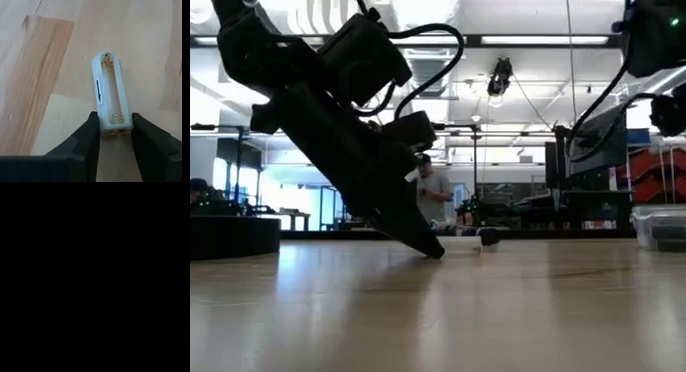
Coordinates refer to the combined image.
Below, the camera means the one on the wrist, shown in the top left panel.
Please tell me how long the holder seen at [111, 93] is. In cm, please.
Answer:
5.5 centimetres.
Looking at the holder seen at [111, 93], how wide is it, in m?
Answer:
0.020 metres.
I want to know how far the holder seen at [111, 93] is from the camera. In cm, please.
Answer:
10.5 centimetres.
